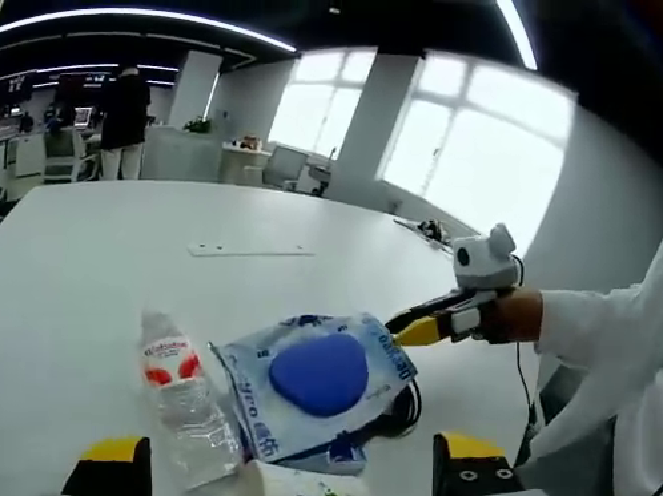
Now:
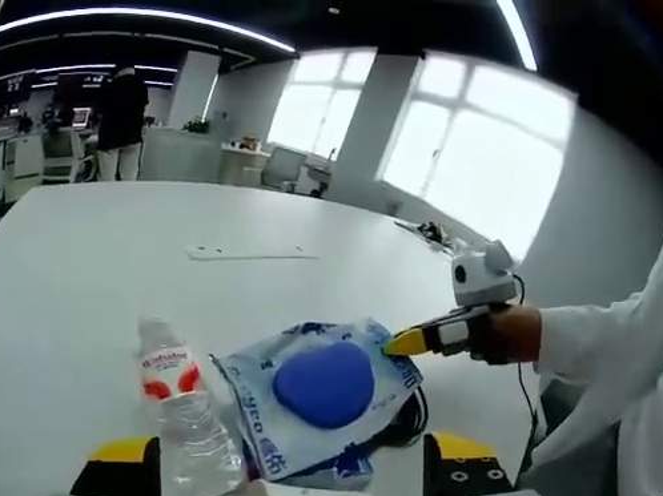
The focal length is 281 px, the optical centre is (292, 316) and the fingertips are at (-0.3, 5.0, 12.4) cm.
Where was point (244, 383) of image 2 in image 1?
[240, 371]
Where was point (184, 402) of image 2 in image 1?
[184, 387]
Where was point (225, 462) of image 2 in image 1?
[222, 446]
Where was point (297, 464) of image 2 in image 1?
[290, 448]
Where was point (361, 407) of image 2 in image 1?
[355, 397]
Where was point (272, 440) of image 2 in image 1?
[266, 424]
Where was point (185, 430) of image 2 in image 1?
[184, 414]
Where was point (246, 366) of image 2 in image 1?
[242, 354]
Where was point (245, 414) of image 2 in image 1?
[241, 399]
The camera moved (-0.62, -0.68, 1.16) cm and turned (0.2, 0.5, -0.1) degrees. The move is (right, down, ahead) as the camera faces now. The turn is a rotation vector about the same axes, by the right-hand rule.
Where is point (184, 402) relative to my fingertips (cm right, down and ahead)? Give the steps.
In image 1: (184, 387)
Lens distortion: too large to triangulate
Depth: about 17.6 cm
Right of the camera: about -7.4 cm
Down from the camera: about 5.8 cm
From the fingertips = (right, down, depth) - fingertips = (-7.4, 5.8, 17.6) - (-0.3, 5.0, 12.4) = (-7.1, 0.8, 5.2) cm
Would the fingertips close on that exact spot? no
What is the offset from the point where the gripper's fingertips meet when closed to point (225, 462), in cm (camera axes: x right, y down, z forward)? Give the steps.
In image 1: (222, 446)
Lens distortion: too large to triangulate
Depth: about 17.2 cm
Right of the camera: about -4.6 cm
Down from the camera: about 10.1 cm
From the fingertips = (right, down, depth) - fingertips = (-4.6, 10.1, 17.2) - (-0.3, 5.0, 12.4) = (-4.3, 5.1, 4.8) cm
Would the fingertips close on that exact spot? no
